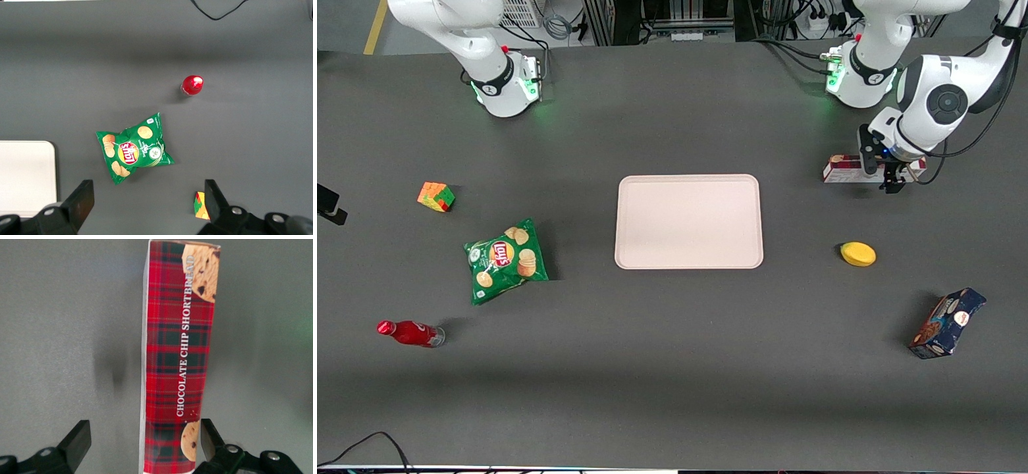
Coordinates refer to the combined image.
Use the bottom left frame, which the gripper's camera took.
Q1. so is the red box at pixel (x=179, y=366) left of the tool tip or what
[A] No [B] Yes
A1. A

